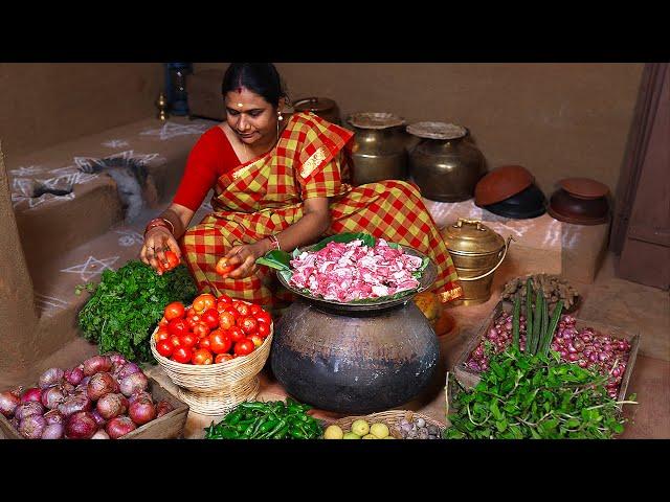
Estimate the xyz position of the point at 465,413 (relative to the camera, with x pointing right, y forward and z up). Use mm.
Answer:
(517, 2635, -646)

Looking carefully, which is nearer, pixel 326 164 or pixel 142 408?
pixel 142 408

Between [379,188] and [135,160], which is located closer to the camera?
[379,188]

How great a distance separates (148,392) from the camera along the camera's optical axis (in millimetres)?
2902

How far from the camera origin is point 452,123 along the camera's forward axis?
5.53m

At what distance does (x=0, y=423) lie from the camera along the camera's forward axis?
2693mm

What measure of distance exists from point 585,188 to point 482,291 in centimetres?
126

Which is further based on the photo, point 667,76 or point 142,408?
point 667,76

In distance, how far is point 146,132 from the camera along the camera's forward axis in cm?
559

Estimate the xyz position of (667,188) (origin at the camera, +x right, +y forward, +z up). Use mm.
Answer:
(2174, 4340, 407)

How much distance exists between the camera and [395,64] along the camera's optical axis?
5.66 m

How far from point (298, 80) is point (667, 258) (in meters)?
3.45

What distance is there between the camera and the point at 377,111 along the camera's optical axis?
5898 mm

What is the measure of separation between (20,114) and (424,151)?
3042 mm

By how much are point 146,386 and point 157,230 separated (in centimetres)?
77

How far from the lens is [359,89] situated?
589 centimetres

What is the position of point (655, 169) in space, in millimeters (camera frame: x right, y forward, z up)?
(2098, 4340, 531)

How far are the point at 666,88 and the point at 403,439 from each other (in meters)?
2.96

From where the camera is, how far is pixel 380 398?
116 inches

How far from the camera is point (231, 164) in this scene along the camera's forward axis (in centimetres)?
357

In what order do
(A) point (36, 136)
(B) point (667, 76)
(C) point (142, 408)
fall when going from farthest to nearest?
(A) point (36, 136), (B) point (667, 76), (C) point (142, 408)

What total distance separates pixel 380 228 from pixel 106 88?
3110 mm

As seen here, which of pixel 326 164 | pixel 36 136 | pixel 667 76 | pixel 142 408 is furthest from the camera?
pixel 36 136
